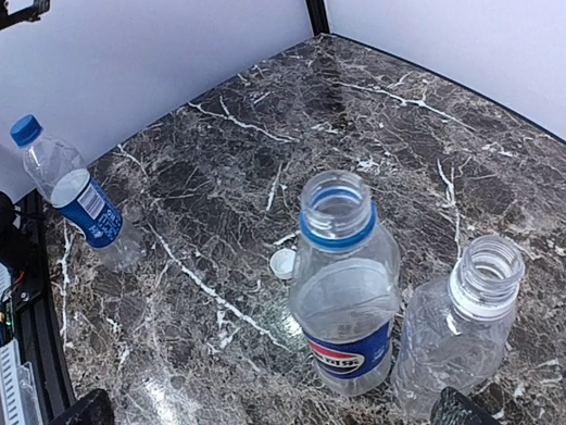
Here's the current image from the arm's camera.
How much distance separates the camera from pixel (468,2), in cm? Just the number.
46.3
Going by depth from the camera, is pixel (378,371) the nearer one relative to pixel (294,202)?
yes
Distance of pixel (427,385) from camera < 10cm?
no
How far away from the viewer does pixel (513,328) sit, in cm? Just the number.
29.6
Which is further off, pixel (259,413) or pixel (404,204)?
pixel (404,204)
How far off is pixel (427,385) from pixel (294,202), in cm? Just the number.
30.8
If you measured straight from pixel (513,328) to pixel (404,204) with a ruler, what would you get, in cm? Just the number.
18.8
